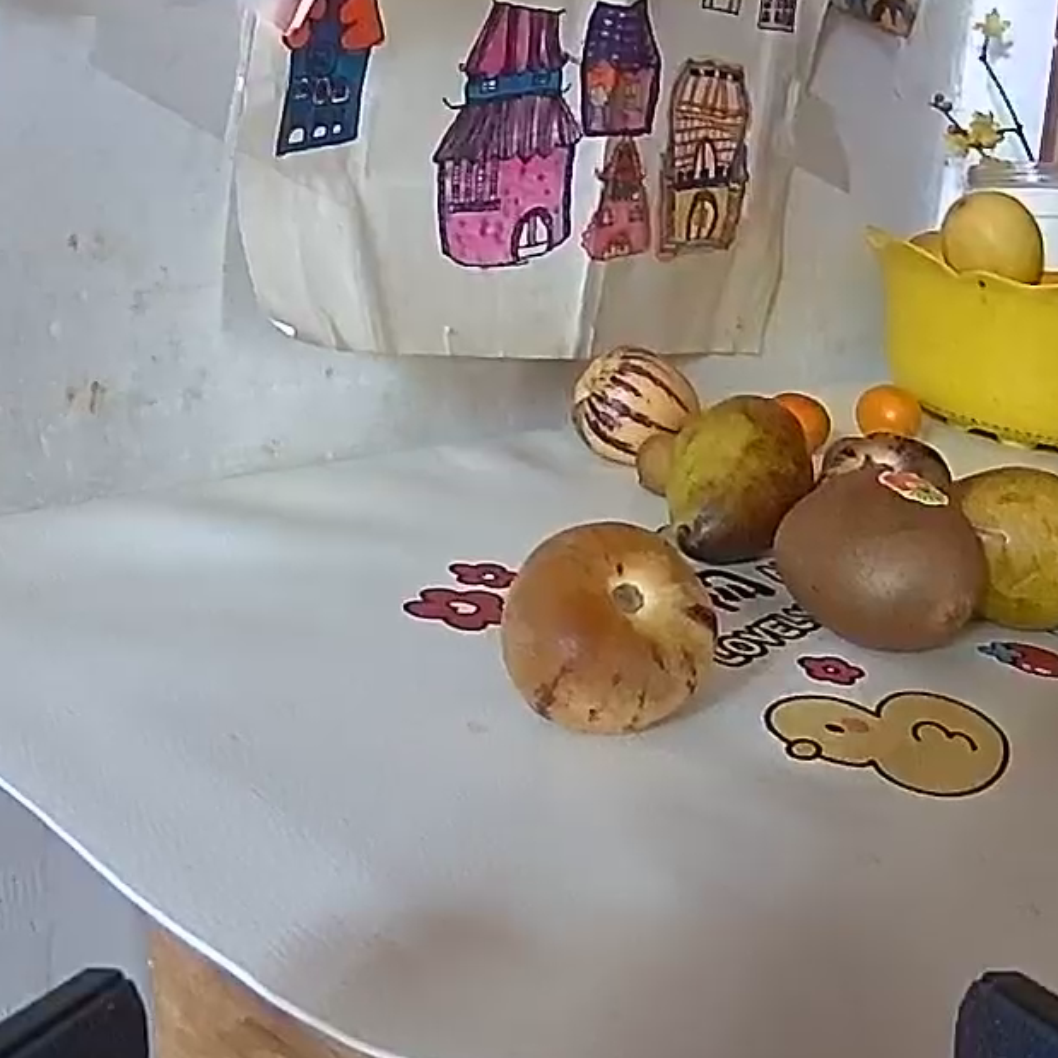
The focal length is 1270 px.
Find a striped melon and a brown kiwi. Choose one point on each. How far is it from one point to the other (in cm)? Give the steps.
Striped melon: at (628, 395), depth ≈ 51.0 cm
Brown kiwi: at (875, 549), depth ≈ 35.7 cm
Difference in the image plane ≈ 9.9 cm
Depth difference = 51.0 - 35.7 = 15.3 cm
Distance = sqrt(difference in the image plane^2 + depth difference^2) = sqrt(9.9^2 + 15.3^2) = 18.2 cm
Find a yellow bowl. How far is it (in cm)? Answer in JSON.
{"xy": [1036, 364], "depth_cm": 64.4}
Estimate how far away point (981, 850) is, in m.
0.27
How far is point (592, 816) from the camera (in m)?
0.27
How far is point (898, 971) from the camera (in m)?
0.23
